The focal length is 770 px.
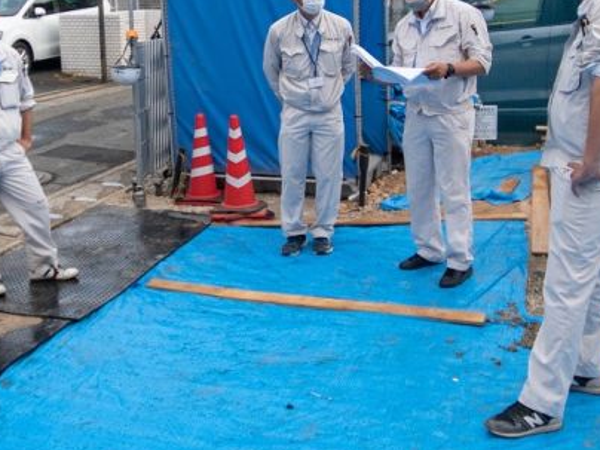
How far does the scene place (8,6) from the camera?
43.8ft

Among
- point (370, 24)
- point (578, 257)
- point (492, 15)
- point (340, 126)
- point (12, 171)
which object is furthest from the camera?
point (492, 15)

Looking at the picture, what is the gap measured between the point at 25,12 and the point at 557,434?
12728mm

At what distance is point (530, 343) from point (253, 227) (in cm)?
239

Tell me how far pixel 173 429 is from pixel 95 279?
1.77 m

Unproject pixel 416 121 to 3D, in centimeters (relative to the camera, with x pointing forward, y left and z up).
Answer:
(453, -67, 62)

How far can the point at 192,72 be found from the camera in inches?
251

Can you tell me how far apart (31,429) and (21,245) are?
2428 millimetres

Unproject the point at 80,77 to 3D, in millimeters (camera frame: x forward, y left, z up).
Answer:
(13519, 3965, 2665)

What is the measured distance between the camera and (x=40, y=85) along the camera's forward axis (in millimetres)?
12776

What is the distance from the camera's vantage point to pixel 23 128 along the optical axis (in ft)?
14.3

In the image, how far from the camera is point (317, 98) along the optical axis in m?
4.86

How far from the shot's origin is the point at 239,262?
4.97 metres

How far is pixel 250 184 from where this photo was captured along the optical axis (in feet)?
19.7

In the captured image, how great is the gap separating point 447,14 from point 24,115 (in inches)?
99.5

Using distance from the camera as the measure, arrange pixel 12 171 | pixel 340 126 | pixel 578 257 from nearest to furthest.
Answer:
1. pixel 578 257
2. pixel 12 171
3. pixel 340 126

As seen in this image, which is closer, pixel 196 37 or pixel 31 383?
pixel 31 383

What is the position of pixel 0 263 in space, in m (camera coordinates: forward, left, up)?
(4.91, 1.94, -0.24)

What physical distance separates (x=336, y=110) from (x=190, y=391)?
7.43 ft

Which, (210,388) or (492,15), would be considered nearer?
(210,388)

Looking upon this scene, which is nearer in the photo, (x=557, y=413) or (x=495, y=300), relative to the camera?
(x=557, y=413)

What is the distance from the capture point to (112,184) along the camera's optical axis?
6.81 meters

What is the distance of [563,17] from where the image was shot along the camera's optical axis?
7.19 metres
